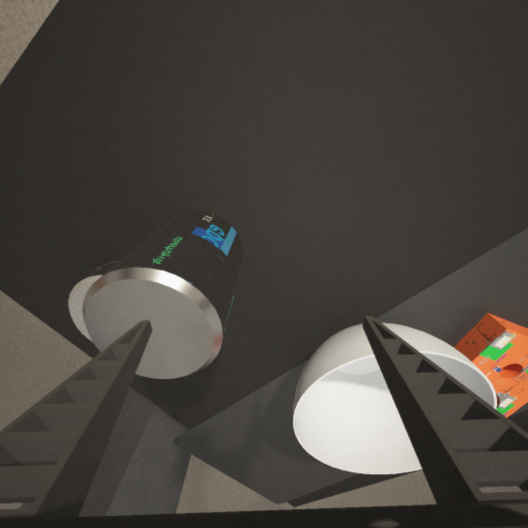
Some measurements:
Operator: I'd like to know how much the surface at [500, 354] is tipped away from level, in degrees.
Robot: 0
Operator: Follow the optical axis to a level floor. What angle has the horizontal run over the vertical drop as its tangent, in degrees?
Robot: 26
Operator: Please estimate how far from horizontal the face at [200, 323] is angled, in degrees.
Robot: 0
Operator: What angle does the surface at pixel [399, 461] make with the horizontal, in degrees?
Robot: 85
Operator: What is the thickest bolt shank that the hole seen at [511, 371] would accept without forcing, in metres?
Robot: 0.021
